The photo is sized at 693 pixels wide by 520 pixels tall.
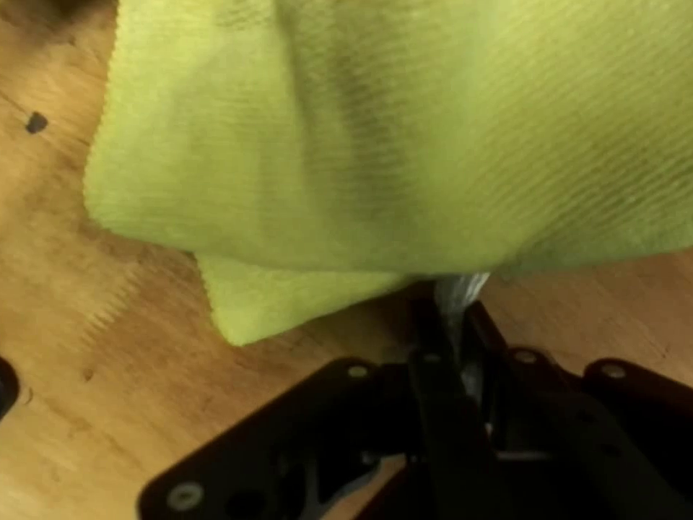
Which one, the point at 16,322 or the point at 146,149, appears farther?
the point at 16,322

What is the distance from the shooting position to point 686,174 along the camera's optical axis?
0.319 feet

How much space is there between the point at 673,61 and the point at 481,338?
0.077 m

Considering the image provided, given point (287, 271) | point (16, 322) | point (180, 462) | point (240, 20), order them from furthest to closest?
point (16, 322) > point (287, 271) > point (240, 20) > point (180, 462)

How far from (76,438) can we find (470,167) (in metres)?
0.158

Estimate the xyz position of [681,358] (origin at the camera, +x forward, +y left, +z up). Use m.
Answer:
(0.177, -0.113, -0.033)

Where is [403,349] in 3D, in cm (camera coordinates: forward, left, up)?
(17.3, -1.9, -2.9)

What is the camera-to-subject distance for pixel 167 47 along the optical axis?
0.127 m

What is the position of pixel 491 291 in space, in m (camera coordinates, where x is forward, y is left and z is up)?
(0.168, -0.046, -0.010)

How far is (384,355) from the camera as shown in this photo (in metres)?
0.173

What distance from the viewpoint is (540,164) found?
0.103 m

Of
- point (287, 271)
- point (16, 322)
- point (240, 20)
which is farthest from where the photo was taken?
point (16, 322)

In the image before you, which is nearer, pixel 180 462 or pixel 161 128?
pixel 180 462

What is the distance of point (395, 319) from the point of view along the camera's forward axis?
0.556ft

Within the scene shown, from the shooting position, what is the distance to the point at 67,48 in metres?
0.144

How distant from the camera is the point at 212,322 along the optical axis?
0.169m

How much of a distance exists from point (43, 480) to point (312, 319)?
0.111m

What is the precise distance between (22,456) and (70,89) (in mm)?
123

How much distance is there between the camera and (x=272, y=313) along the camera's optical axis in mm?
151

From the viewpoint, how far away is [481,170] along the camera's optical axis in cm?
10.6

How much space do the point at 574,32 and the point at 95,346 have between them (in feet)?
0.519

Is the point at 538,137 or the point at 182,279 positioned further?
the point at 182,279
